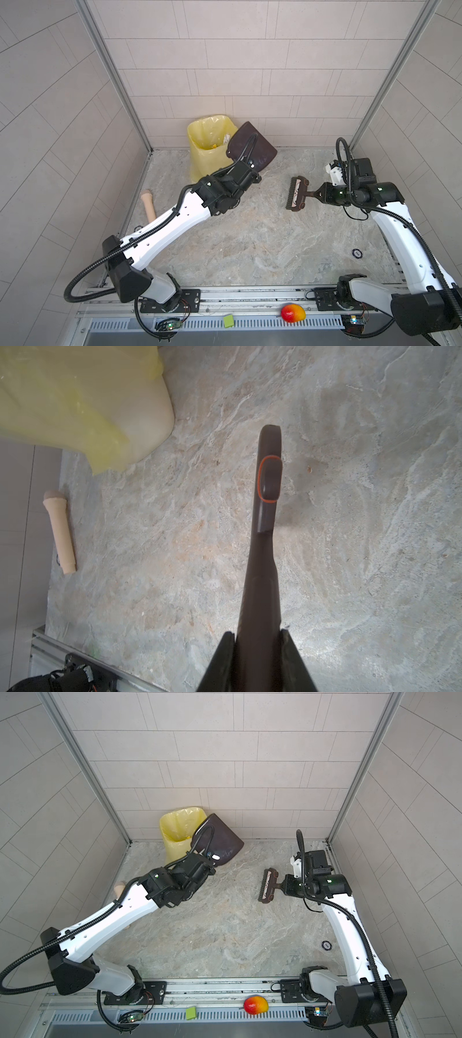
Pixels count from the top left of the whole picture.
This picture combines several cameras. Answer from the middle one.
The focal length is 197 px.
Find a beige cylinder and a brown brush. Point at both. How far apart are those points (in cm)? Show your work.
Beige cylinder: pixel (60, 532), depth ≈ 56.6 cm
Brown brush: pixel (267, 481), depth ≈ 13.2 cm
Offset in the image plane ≈ 55.9 cm
Depth offset = 56.6 − 13.2 = 43.4 cm
Distance = √(offset in the image plane² + depth offset²) = √(55.9² + 43.4²) = 70.8 cm
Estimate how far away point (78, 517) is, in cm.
56.9
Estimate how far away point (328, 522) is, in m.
0.298
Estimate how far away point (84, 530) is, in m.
0.553
